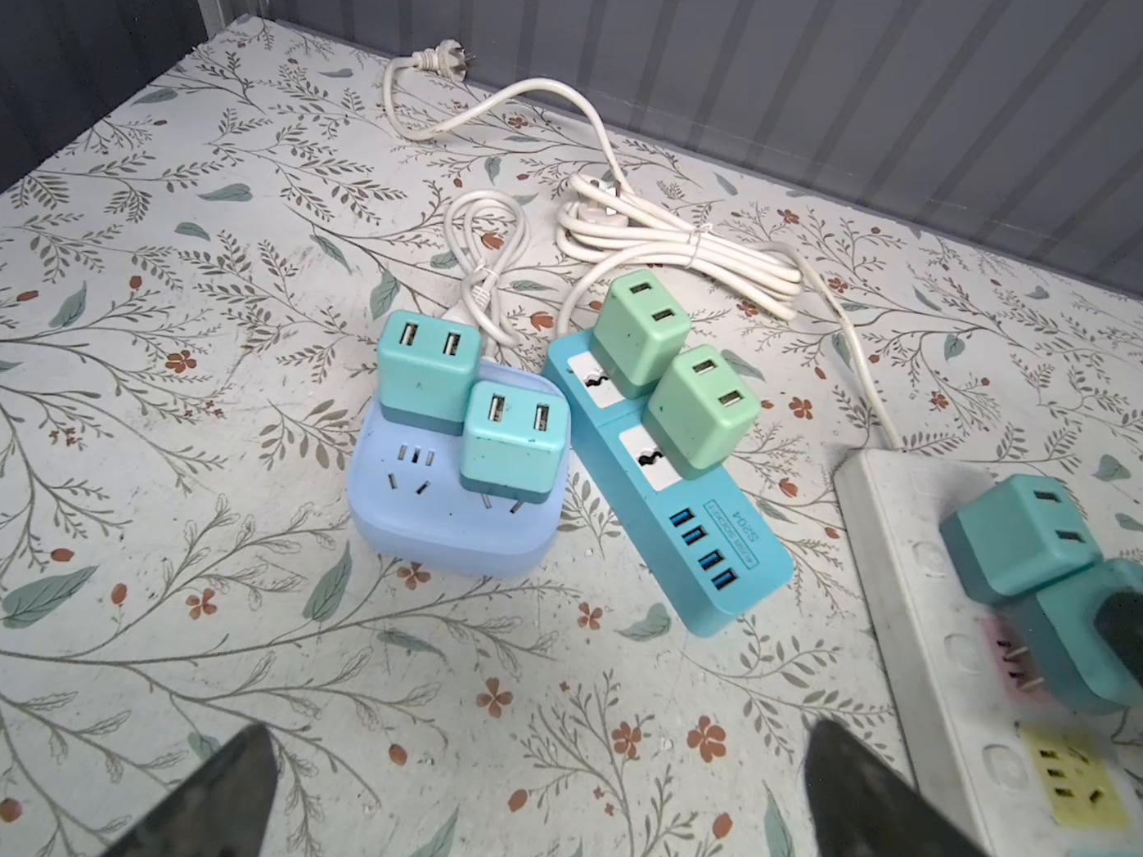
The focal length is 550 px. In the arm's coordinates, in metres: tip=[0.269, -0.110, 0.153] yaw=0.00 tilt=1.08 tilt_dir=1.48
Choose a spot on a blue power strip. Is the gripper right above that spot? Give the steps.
Blue power strip: at (710, 547)
Spot straight below the gripper: (471, 811)
Offset right in the picture ~ 0.101 m
Offset up in the picture ~ 0.094 m
Picture right, in the arm's axes = (cos(yaw), sin(yaw)) = (cos(0.00), sin(0.00)) = (1.000, 0.000)
Picture up, in the arm's axes = (-sin(yaw), cos(yaw)) = (0.000, 1.000)
Move = offset right * picture right + offset up * picture up = 0.101 * (1.000, 0.000) + 0.094 * (0.000, 1.000) = (0.101, 0.094) m
New position = tip + move = (0.269, -0.110) + (0.101, 0.094) = (0.370, -0.016) m
Distance to move = sqrt(0.101**2 + 0.094**2) = 0.138 m
Lined up (within 0.02 m)? 0.138 >= 0.02, so no
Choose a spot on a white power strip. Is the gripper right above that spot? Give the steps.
White power strip: at (1015, 765)
Spot straight below the gripper: (471, 811)
Offset right in the picture ~ 0.219 m
Offset up in the picture ~ 0.013 m
Picture right, in the arm's axes = (cos(yaw), sin(yaw)) = (cos(0.00), sin(0.00)) = (1.000, 0.000)
Picture up, in the arm's axes = (-sin(yaw), cos(yaw)) = (0.000, 1.000)
Move = offset right * picture right + offset up * picture up = 0.219 * (1.000, 0.000) + 0.013 * (0.000, 1.000) = (0.219, 0.013) m
New position = tip + move = (0.269, -0.110) + (0.219, 0.013) = (0.488, -0.097) m
Distance to move = sqrt(0.219**2 + 0.013**2) = 0.219 m
Lined up (within 0.02 m)? 0.219 >= 0.02, so no
